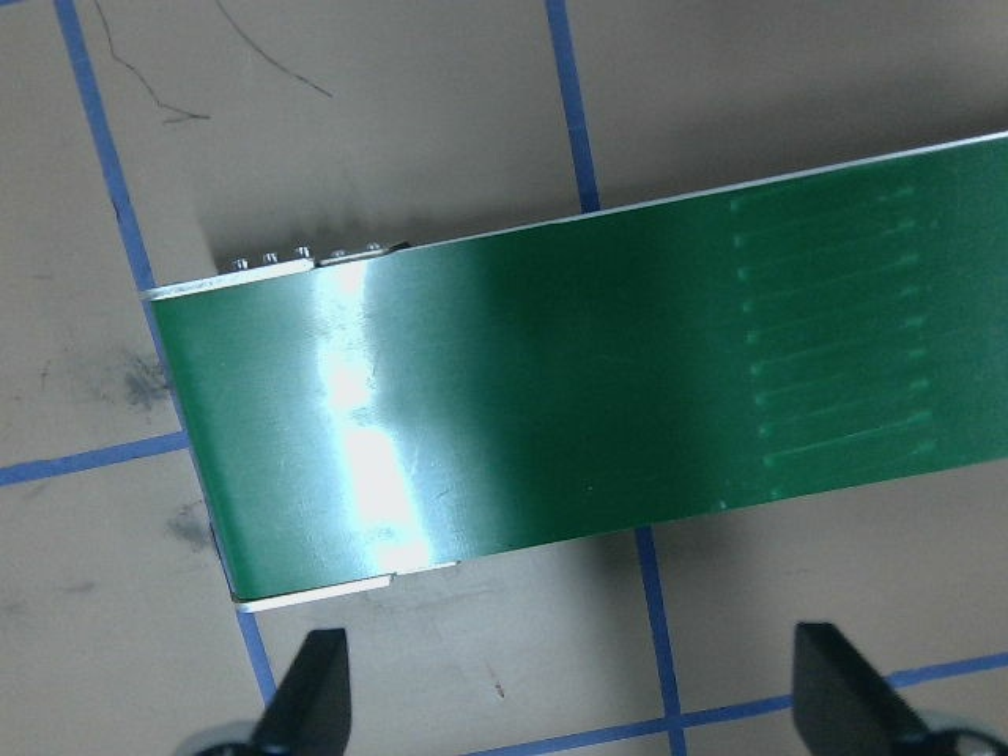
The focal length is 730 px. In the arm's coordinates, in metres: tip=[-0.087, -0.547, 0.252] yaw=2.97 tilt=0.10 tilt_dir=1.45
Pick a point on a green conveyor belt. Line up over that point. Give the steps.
Green conveyor belt: at (785, 337)
Going straight down, the gripper lands at: (532, 422)
Gap right in the picture ≈ 0.118 m
Gap up in the picture ≈ 0.038 m
Picture right, in the arm's axes = (cos(yaw), sin(yaw)) = (cos(2.97), sin(2.97)) = (-0.985, 0.171)
Picture up, in the arm's axes = (-sin(yaw), cos(yaw)) = (-0.171, -0.985)
Move = gap right * picture right + gap up * picture up = 0.118 * (-0.985, 0.171) + 0.038 * (-0.171, -0.985) = (-0.123, -0.017) m
New position = tip + move = (-0.087, -0.547) + (-0.123, -0.017) = (-0.210, -0.564) m
Distance to move = sqrt((-0.123)^2 + (-0.017)^2) = 0.124 m
Lined up before moving (within 0.02 m)? 0.124 >= 0.02, so no
